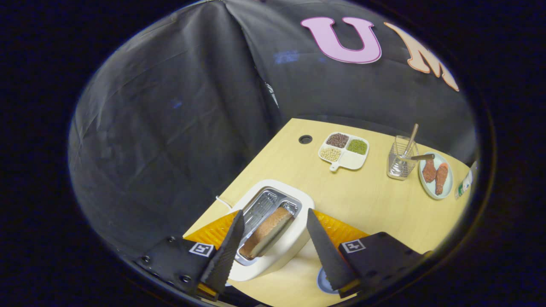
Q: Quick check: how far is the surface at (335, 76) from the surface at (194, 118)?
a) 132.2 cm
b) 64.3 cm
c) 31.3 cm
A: b)
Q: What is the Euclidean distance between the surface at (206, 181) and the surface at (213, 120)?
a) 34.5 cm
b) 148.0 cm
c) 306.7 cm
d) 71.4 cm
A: a)
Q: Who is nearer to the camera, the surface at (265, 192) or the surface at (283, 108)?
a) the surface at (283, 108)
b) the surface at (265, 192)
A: b)
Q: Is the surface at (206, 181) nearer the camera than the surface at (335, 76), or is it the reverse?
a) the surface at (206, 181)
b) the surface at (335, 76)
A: b)
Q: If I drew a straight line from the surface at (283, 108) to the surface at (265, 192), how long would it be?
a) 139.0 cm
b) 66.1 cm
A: b)
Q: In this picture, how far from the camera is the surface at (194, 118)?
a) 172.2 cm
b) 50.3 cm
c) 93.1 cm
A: b)
